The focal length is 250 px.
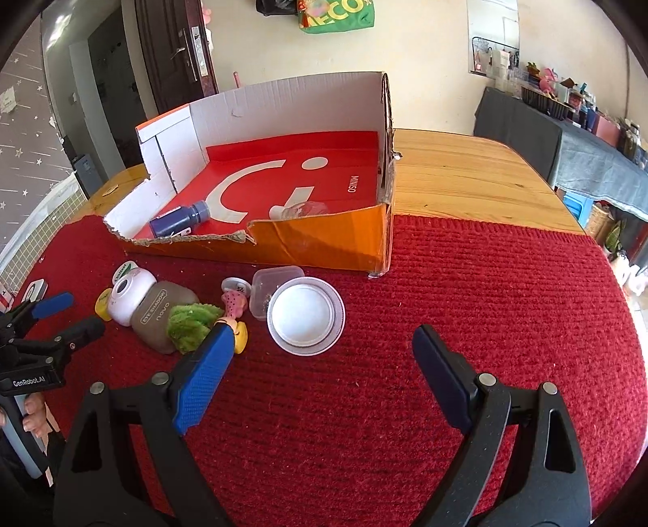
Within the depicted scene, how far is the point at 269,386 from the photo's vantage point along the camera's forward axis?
111 mm

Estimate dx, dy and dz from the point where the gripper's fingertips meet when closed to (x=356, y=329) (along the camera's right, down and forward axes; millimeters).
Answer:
(17, -1, -1)

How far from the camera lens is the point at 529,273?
0.13 metres

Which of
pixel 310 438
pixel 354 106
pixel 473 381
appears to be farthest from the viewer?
pixel 354 106

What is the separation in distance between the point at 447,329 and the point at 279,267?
10.6 cm

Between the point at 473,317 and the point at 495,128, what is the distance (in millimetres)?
1125

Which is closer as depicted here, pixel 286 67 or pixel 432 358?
pixel 432 358

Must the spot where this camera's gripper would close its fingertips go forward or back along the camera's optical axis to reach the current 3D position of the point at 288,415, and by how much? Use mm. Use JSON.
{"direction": "back", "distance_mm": 29}

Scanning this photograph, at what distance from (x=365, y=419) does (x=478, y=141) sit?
0.39m

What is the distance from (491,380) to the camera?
0.06m

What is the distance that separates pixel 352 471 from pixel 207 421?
0.07 m

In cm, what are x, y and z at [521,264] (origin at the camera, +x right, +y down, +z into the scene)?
(13.9, 0.2, 13.4)

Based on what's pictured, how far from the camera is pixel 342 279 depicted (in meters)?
0.15

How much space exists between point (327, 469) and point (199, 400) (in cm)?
6.3

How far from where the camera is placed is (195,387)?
0.220ft

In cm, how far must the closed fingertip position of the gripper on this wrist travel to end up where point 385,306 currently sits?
3.7

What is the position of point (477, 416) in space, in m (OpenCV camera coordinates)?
(0.044, 0.044, 0.051)

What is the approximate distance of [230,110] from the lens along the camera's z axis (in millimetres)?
286

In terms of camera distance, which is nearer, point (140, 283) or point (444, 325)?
point (444, 325)

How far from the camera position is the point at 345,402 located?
10.3 cm

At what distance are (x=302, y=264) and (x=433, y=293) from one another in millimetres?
82

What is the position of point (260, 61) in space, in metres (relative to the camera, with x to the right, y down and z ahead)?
(-0.298, -0.975, 0.908)

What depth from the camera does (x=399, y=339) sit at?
120mm

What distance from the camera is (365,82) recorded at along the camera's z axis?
220mm

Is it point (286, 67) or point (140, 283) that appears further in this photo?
point (286, 67)

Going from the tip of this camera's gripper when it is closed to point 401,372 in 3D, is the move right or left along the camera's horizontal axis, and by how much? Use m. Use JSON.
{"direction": "right", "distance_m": 0.038}

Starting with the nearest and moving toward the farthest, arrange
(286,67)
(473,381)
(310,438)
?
1. (473,381)
2. (310,438)
3. (286,67)
